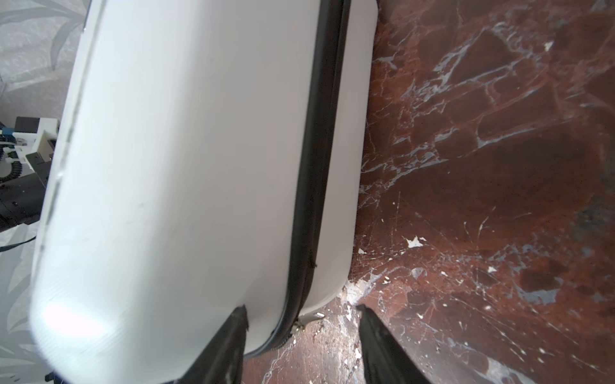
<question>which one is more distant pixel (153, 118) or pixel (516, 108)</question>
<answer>Pixel (516, 108)</answer>
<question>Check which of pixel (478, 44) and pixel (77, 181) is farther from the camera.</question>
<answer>Pixel (478, 44)</answer>
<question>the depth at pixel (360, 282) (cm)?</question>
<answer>21.4 cm</answer>
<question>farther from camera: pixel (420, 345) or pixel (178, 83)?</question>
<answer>Pixel (420, 345)</answer>
